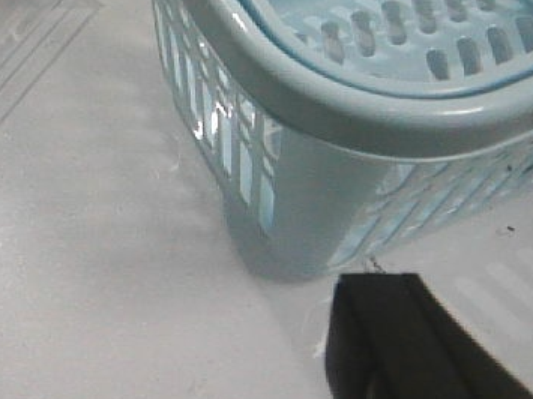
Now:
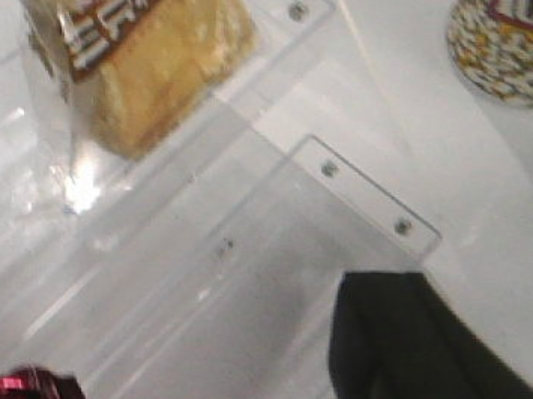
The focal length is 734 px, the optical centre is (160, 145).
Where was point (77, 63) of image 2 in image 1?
out of view
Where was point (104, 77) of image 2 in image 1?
out of view
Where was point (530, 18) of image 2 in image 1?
out of view
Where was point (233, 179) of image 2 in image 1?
out of view
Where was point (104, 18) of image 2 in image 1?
out of view
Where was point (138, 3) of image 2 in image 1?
out of view
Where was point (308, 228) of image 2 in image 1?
out of view
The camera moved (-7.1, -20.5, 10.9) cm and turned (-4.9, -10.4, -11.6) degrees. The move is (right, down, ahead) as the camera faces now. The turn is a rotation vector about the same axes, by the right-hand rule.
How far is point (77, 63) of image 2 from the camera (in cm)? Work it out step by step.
Same point in image 1: out of view, so can't triangulate
Depth ~ 23.7 cm
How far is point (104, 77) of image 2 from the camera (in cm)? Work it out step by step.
Same point in image 1: out of view, so can't triangulate
Depth ~ 24.5 cm
